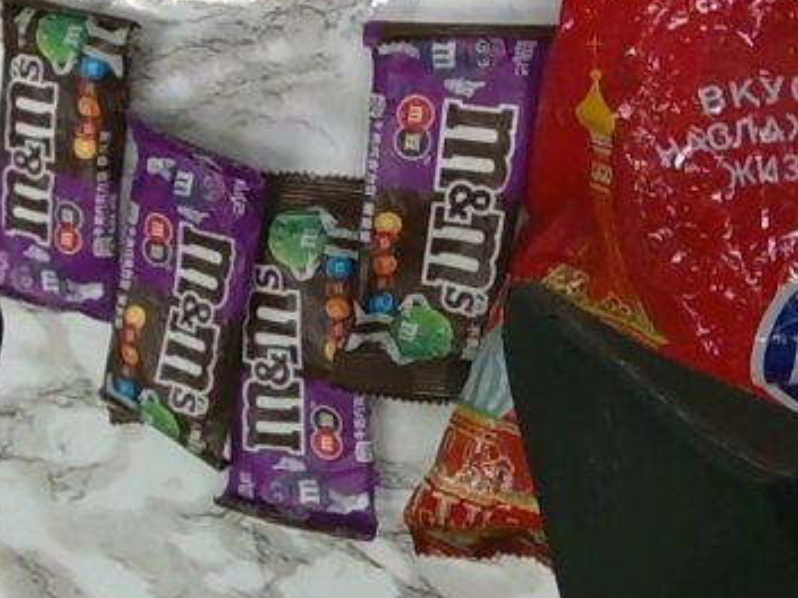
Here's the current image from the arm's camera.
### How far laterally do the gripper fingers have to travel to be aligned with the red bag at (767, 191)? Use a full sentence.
The side-to-side move that centers the gripper on the red bag at (767, 191) is 12.8cm right.

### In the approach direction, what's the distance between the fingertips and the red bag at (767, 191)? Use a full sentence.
The red bag at (767, 191) lies ahead of the gripper tips, along the gripper axis, by 6.1cm.

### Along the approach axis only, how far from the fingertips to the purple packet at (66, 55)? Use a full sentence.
The remaining forward travel before the fingers are even with the purple packet at (66, 55) is 16.5cm.

